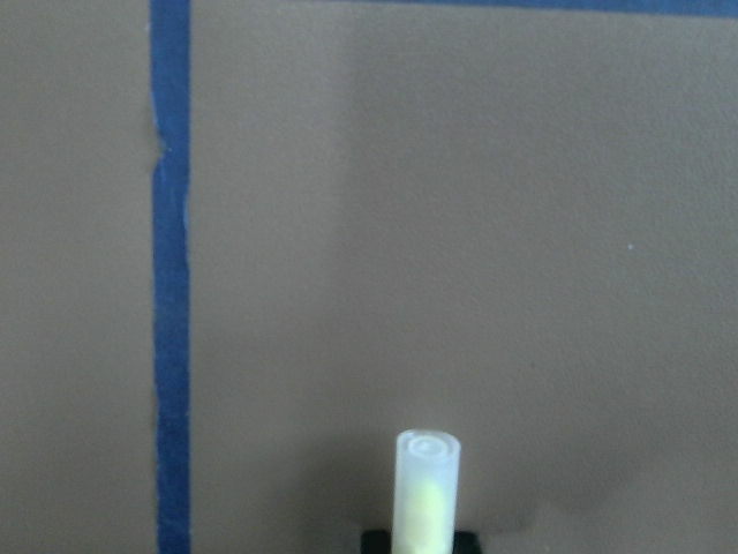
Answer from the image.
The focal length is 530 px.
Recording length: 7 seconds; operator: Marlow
Quick check: how far is the yellow pen located at <424, 492> from the point at <385, 381>? Spell it out.
three centimetres

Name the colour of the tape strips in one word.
Blue

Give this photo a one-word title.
Cylinder

Quick one: depth of the point at <498, 339>? Spell it out.
fourteen centimetres

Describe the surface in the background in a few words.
Plain grey-brown flat surface

From the camera, how far is the point at <108, 367>? Spell it out.
fifteen centimetres

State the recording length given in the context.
7 seconds

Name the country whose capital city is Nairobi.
Kenya

